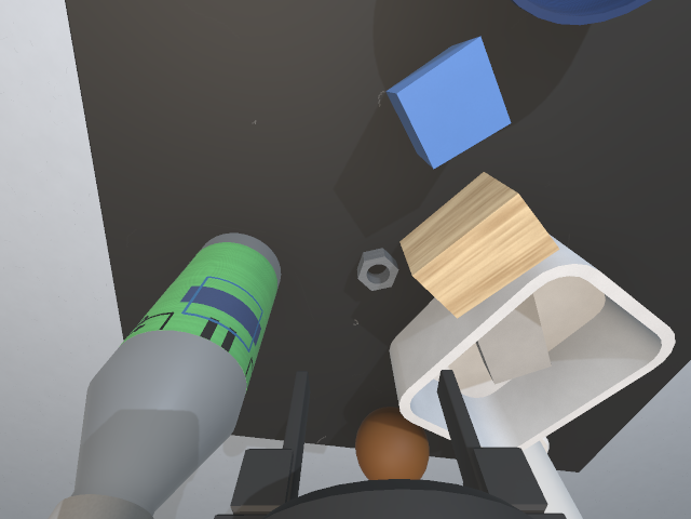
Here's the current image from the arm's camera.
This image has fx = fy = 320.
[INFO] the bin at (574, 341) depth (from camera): 265 mm.
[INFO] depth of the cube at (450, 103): 150 mm.
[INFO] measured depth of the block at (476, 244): 180 mm.
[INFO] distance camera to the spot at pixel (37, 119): 840 mm.
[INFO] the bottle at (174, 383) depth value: 120 mm.
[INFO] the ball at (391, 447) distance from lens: 264 mm.
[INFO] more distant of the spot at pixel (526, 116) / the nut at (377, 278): The nut at (377, 278).
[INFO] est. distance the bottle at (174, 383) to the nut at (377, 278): 150 mm.
